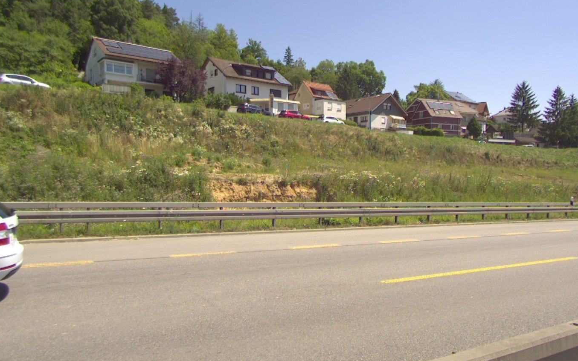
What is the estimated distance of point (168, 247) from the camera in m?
9.37

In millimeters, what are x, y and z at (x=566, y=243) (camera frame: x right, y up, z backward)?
(7569, -1667, -11785)

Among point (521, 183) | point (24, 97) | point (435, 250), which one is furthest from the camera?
point (521, 183)

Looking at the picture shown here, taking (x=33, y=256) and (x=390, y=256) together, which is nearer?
(x=33, y=256)

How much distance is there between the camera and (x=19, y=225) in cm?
489

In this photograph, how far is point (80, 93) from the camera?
30040 mm

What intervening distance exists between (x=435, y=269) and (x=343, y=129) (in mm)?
43256

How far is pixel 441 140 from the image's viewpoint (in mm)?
65271

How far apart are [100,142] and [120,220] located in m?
14.4

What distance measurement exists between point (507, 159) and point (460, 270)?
244 feet

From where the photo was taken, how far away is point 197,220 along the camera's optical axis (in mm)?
15225

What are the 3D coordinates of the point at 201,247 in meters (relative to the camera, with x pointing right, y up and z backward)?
(-1.96, -1.45, -9.37)

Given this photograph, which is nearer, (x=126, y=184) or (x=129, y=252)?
(x=129, y=252)

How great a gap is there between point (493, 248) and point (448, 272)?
390 cm

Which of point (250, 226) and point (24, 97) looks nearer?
point (250, 226)

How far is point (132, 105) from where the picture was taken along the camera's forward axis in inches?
1265

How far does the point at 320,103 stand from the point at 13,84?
174 ft

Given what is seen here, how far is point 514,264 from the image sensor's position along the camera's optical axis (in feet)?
27.6

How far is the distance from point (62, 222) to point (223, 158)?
2186 centimetres

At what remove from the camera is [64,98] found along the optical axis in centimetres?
2833

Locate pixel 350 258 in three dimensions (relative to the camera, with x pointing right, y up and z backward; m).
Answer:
(1.23, -1.52, -8.48)

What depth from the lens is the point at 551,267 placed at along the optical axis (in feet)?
26.6

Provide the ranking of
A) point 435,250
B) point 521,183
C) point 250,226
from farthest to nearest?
point 521,183 > point 250,226 > point 435,250
